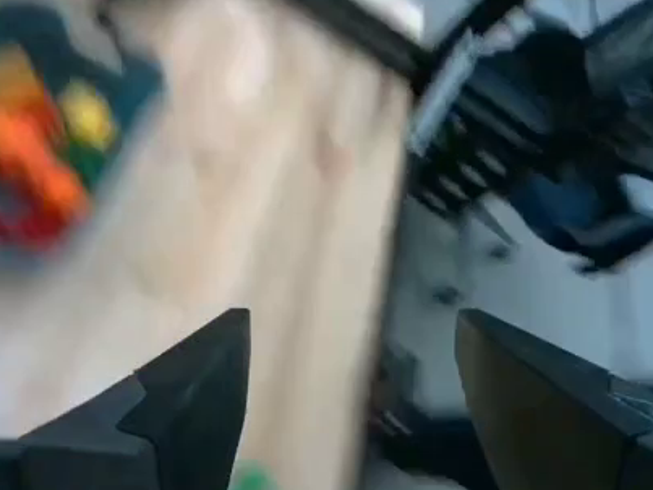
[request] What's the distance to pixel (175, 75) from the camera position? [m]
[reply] 0.521 metres
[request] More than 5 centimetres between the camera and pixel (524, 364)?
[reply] yes
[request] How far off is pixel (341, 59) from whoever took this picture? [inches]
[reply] 26.2 inches
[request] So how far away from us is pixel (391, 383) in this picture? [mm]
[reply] 460 millimetres
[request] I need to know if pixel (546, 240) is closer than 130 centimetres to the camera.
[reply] no
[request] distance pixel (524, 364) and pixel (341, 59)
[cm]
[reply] 64.0 centimetres
